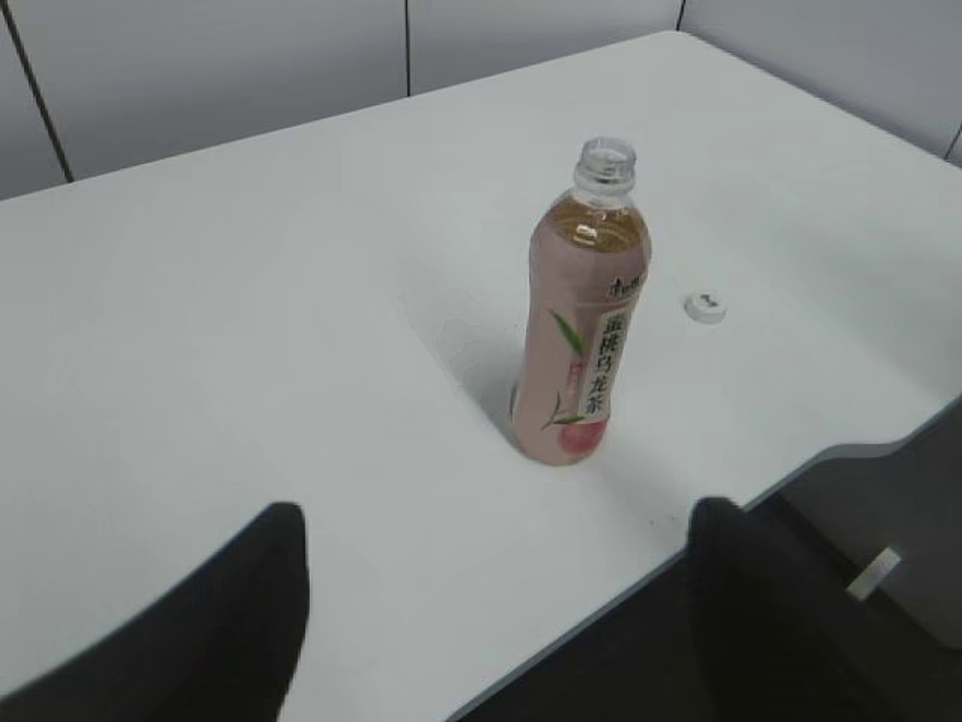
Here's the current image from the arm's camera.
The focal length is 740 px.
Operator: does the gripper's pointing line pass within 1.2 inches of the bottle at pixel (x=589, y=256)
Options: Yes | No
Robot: No
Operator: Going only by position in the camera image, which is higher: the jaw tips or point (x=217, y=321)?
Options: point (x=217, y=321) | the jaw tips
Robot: point (x=217, y=321)
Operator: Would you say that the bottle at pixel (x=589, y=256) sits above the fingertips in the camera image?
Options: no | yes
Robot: yes
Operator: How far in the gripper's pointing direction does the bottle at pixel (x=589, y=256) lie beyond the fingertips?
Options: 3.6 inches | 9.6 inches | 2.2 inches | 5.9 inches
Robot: 9.6 inches
